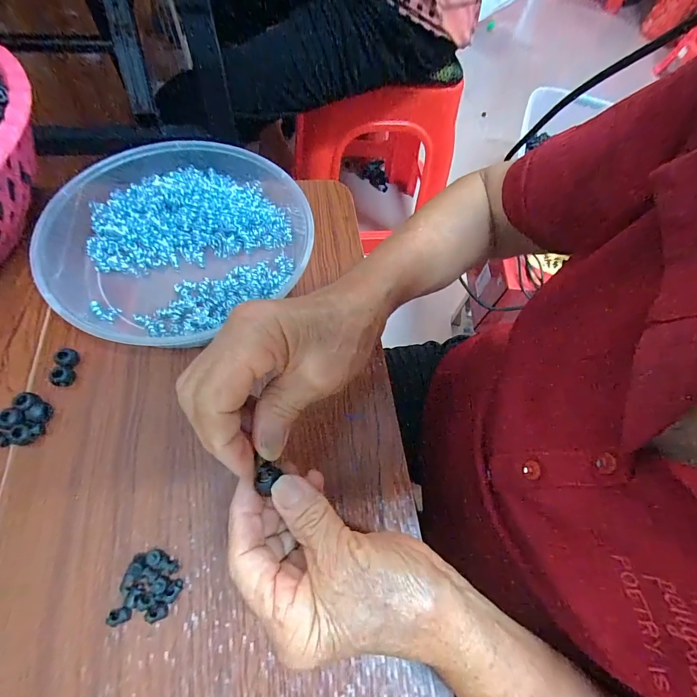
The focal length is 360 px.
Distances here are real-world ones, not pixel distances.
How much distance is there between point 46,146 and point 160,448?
47.0 cm

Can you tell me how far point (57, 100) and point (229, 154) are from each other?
0.304 m

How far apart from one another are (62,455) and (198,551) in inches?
4.95

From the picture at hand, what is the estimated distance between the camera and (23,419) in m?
0.265

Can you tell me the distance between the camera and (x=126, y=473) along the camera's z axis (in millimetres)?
266

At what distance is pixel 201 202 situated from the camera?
13.52 inches

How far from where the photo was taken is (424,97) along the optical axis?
0.686 m

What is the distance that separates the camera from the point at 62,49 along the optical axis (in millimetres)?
441

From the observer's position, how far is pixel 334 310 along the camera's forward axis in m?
0.180

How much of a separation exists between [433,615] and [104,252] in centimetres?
38.1

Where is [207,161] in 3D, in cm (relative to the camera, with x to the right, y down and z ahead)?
(-14.5, -19.3, 37.0)

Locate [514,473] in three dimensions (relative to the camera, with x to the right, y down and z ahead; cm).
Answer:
(11.4, 8.6, 24.7)

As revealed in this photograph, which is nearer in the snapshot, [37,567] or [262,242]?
[37,567]

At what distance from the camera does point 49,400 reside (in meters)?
0.282

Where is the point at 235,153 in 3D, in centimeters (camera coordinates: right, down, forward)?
(-11.5, -19.8, 36.6)

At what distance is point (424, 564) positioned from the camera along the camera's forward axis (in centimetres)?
17.5

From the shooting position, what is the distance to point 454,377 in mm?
393

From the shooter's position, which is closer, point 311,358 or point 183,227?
point 311,358

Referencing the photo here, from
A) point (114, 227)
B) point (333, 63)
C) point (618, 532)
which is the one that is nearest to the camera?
point (618, 532)

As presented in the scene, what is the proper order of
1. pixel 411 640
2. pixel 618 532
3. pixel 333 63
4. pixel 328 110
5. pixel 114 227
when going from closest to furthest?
pixel 411 640 → pixel 618 532 → pixel 114 227 → pixel 333 63 → pixel 328 110

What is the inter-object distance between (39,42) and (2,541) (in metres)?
0.554

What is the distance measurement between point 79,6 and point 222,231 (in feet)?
1.135

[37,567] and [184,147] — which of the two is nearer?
[37,567]
